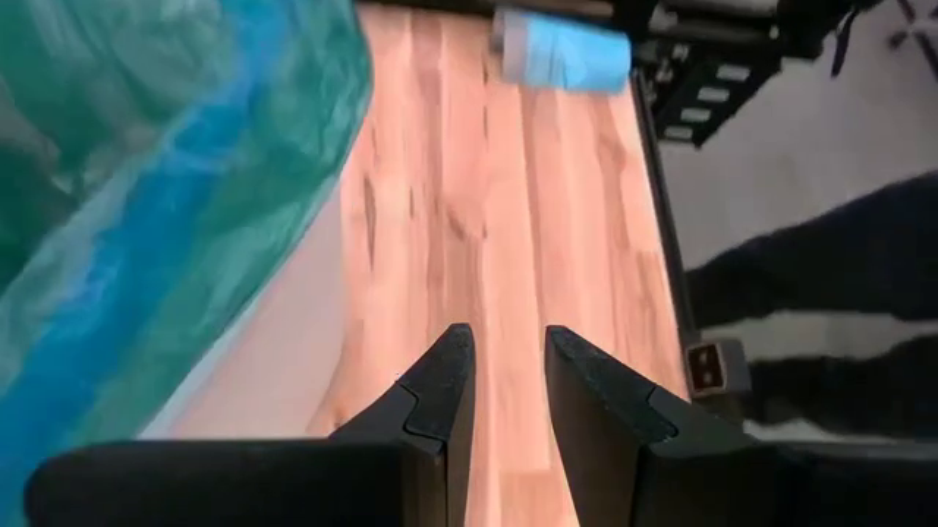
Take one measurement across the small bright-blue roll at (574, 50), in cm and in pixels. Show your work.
Actual size ≈ 16.3 cm
Edges: (491, 42), (631, 56)
Apparent size = √((631 − 491)² + (56 − 42)²) = 141 px
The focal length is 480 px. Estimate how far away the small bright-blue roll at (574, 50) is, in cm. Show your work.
Depth = focal length × actual size ÷ apparent size = 480 × 16.3 ÷ 141 = 55.5 cm
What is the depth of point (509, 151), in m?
0.51
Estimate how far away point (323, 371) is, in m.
0.39
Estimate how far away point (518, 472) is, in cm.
38.6
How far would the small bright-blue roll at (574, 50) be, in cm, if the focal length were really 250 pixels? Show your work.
Depth = focal length × actual size ÷ apparent size = 250 × 16.3 ÷ 141 = 28.9 cm
